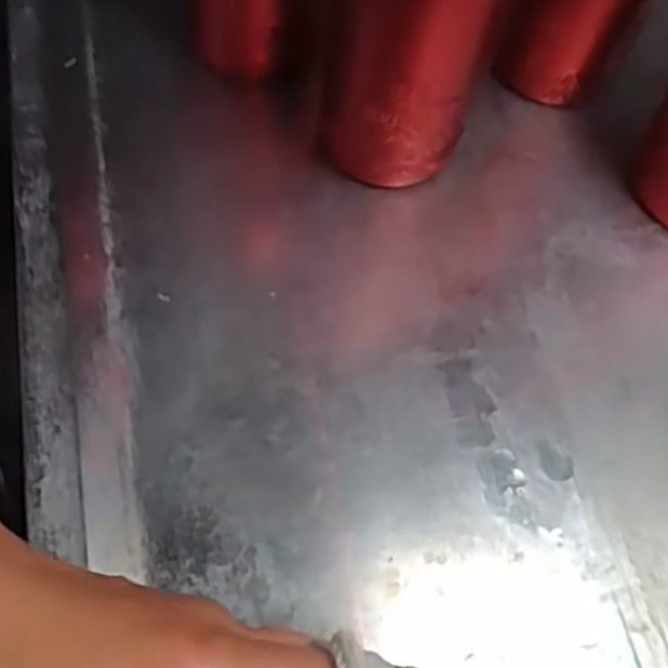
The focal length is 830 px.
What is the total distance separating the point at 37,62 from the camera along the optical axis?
18.61 inches

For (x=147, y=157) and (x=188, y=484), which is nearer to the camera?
(x=188, y=484)

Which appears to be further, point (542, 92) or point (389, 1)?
point (542, 92)

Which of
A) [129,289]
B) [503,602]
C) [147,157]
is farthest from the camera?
[147,157]

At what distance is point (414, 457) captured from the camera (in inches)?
14.78

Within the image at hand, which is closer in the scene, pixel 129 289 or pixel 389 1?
pixel 389 1

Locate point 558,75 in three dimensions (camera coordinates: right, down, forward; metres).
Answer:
(0.126, -0.147, 0.476)

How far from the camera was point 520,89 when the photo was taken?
48.4 centimetres

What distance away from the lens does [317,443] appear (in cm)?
37.3

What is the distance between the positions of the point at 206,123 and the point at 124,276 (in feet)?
0.373

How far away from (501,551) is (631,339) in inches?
5.24

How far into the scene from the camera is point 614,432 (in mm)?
393

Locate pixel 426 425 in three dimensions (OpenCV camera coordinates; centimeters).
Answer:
(4.2, 4.2, 38.5)

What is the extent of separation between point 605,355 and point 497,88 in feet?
0.571

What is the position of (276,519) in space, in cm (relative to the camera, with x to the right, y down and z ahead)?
(-2.5, 7.8, 35.2)

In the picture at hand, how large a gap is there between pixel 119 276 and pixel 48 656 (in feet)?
0.757

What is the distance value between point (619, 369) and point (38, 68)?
355 mm

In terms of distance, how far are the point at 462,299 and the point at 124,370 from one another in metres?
0.168

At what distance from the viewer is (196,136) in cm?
46.5

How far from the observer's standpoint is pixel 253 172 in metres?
0.453

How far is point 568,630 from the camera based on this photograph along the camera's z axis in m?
0.348

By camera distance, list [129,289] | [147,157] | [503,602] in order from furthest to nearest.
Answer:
[147,157], [129,289], [503,602]

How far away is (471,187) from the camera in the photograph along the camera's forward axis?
0.462m
